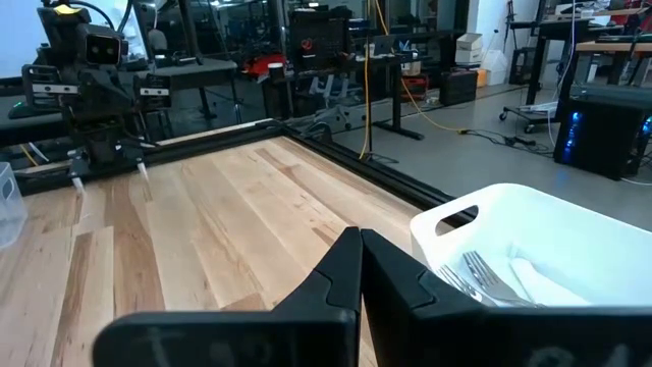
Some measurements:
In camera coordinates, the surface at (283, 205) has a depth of 0.484 metres.
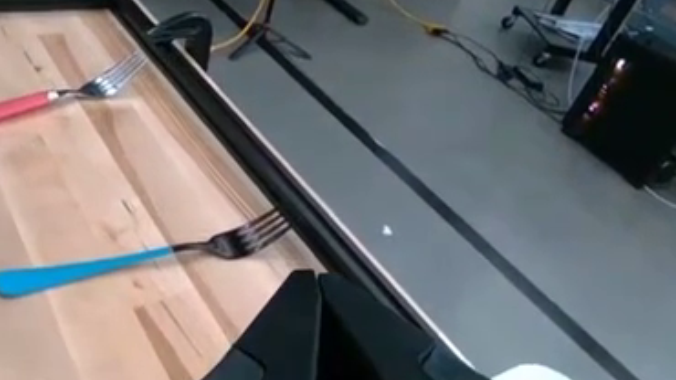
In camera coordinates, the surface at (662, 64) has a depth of 2.623 metres.
